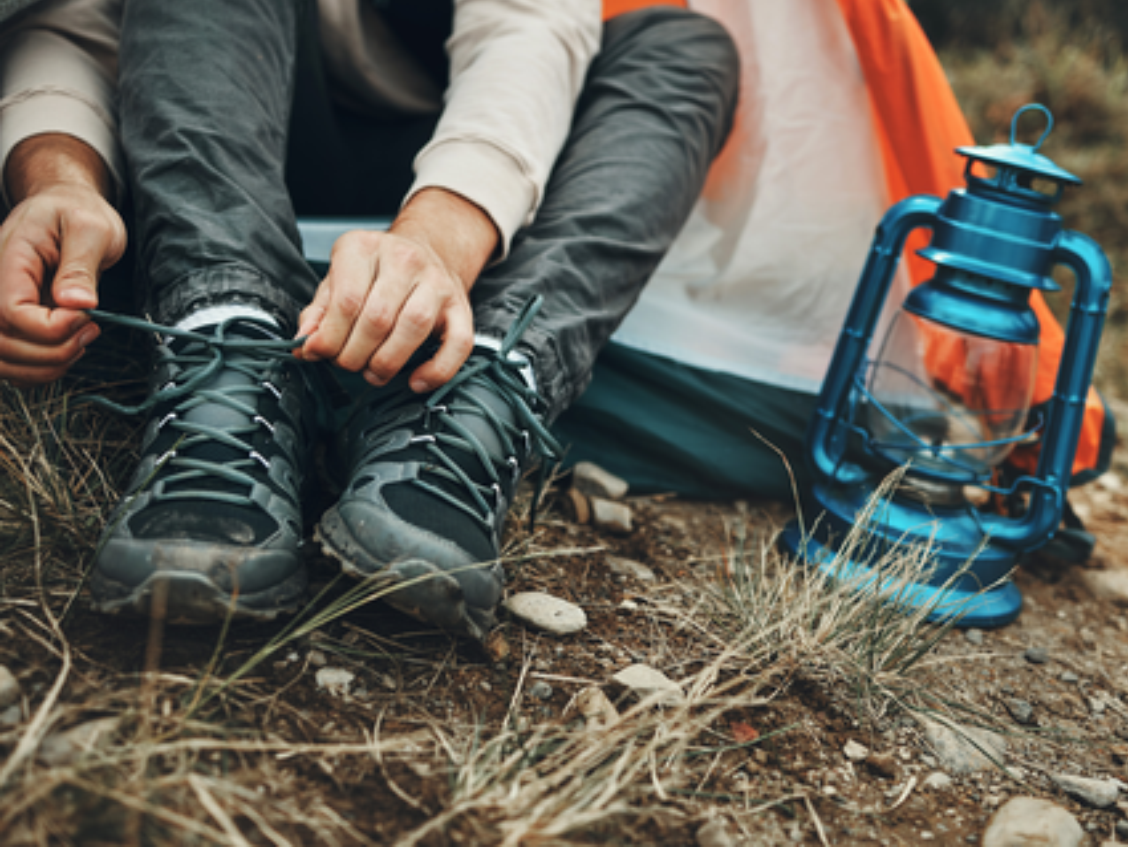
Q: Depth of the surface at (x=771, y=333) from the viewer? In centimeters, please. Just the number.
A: 78.4
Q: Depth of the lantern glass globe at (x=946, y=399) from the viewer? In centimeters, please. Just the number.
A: 72.2
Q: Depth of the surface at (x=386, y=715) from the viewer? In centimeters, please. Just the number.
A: 46.1
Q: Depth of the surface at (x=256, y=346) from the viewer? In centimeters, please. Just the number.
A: 50.3
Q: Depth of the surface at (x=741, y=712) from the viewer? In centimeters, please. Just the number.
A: 50.7
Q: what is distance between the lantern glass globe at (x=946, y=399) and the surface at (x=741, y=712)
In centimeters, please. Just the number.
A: 29.2
